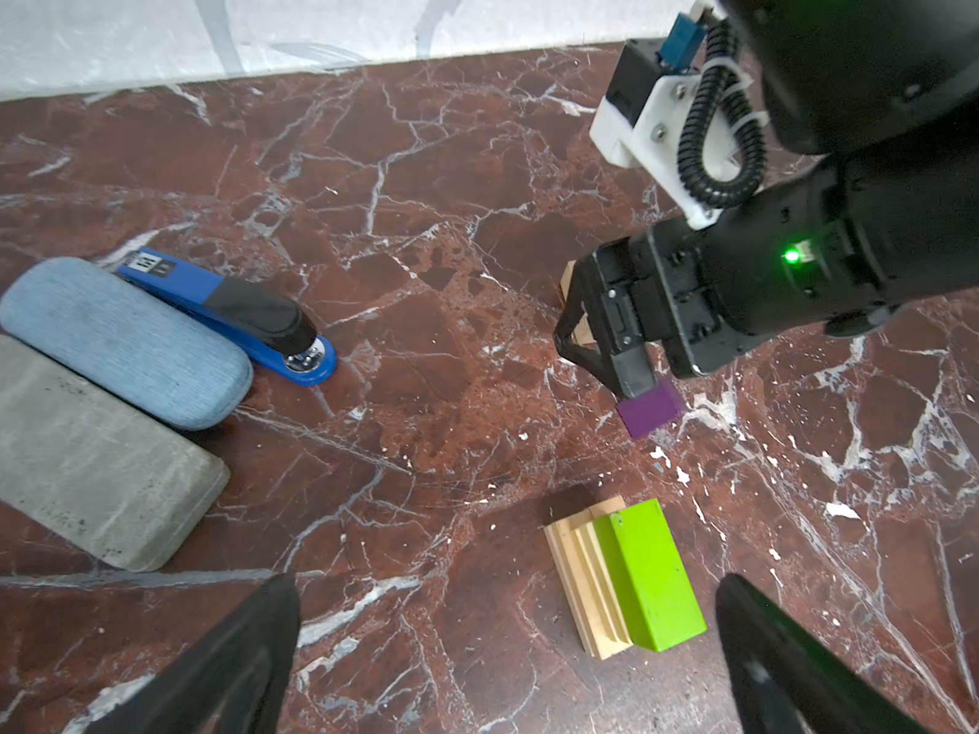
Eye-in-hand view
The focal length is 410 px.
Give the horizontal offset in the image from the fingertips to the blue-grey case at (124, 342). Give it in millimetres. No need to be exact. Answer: left 242
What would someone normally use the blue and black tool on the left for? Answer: Stapling papers together
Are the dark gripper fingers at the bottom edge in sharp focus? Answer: No, they're blurry
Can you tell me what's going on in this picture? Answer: A black robotic arm with a gripper reaches over a reddish-brown marble surface holding a blue stapler, two rounded cases, a lime-green block and some wooden pieces.
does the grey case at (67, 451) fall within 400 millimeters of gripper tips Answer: Yep.
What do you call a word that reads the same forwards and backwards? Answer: It is called a palindrome.
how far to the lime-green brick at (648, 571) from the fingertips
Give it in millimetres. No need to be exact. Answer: 138
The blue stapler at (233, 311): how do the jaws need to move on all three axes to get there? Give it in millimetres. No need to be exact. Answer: left 172, up 0 and forward 186
